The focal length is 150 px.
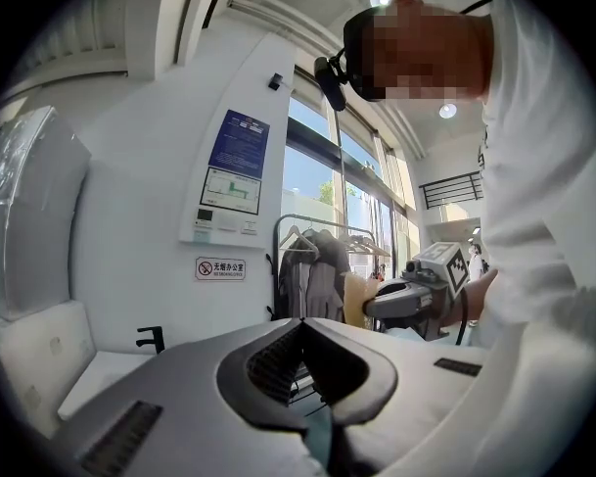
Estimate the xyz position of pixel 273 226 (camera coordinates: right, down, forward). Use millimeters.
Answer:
(-141, -68, 839)

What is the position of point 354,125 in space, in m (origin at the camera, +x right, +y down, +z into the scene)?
(1.123, -2.276, 2.447)

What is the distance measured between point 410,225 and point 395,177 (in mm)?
1275

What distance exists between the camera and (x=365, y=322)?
177 millimetres

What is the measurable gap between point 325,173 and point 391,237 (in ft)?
5.817

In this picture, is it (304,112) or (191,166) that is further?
(304,112)

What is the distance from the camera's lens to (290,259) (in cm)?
96.0

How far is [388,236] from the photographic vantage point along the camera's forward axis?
7.775ft

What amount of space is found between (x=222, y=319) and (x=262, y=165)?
89.9 centimetres

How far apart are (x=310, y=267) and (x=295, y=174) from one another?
1.001 meters

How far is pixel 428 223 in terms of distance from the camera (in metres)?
2.993

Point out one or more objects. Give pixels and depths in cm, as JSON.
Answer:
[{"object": "blue poster", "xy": [239, 143], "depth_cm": 76.0}, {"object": "small red-and-white sign", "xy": [220, 269], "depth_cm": 68.9}]

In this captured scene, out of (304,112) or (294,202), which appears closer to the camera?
(294,202)

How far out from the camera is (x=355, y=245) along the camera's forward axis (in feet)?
3.506

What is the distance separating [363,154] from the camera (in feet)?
7.816

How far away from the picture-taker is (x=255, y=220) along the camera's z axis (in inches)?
30.69

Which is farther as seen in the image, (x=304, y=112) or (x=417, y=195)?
(x=417, y=195)

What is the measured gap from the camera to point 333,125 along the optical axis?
1.821 meters
